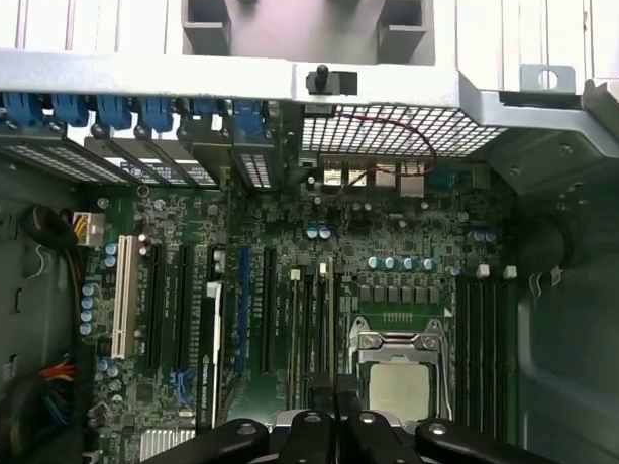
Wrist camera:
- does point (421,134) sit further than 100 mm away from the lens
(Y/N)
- Y
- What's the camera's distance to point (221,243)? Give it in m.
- 0.234 m
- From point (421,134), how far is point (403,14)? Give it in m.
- 0.136 m
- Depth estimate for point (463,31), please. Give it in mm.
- 341 mm
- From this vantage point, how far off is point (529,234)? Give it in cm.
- 28.9 cm
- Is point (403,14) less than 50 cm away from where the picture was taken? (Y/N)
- Y
